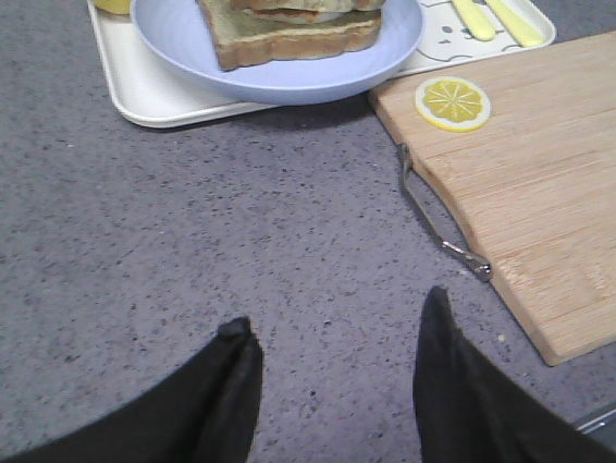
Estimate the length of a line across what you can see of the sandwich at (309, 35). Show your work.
True size ≈ 12.9 cm
Endpoints: (211, 35), (378, 35)
Size in pixels = 378 - 211 = 167 px
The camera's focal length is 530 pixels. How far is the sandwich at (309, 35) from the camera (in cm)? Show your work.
Distance from the camera = focal length · true size / size in pixels = 530 · 12.9 / 167 = 40.9 cm
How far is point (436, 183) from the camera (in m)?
0.359
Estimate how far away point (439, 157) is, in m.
0.368
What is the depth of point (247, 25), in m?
0.403
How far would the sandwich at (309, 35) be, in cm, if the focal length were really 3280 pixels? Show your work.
Distance from the camera = focal length · true size / size in pixels = 3280 · 12.9 / 167 = 253.4 cm
